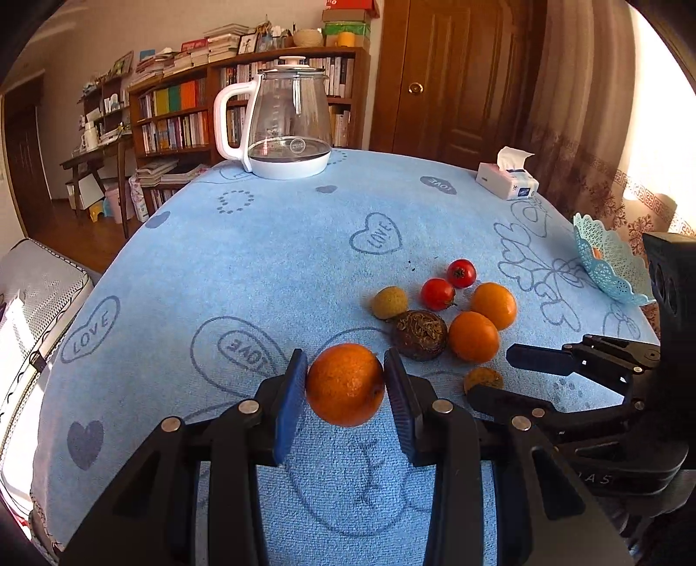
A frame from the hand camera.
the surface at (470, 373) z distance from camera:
16 cm
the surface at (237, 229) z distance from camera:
27 cm
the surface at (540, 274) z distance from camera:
28 cm
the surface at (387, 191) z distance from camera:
38 cm
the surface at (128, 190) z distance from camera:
153 cm
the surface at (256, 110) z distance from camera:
34 cm
